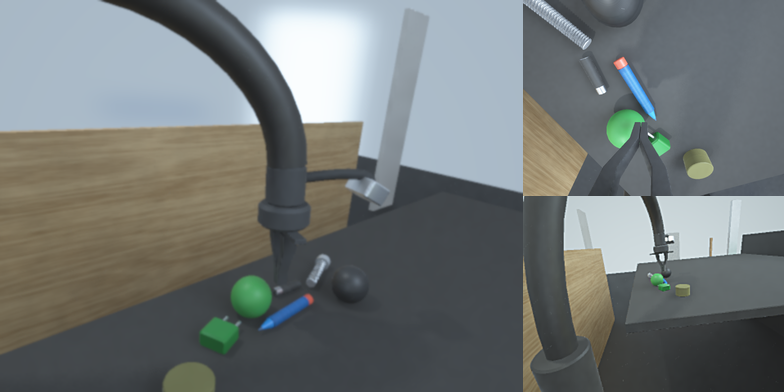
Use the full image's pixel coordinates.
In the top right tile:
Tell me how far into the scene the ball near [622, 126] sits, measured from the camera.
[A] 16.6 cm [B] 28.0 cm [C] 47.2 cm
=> A
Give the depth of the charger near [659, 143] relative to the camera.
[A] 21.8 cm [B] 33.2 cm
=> A
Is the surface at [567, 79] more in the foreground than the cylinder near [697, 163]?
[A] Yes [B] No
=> A
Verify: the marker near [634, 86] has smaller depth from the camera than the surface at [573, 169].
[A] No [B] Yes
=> B
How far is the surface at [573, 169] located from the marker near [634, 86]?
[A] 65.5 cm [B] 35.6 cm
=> A
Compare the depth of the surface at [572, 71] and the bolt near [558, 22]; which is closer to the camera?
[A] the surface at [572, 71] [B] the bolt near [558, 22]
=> B
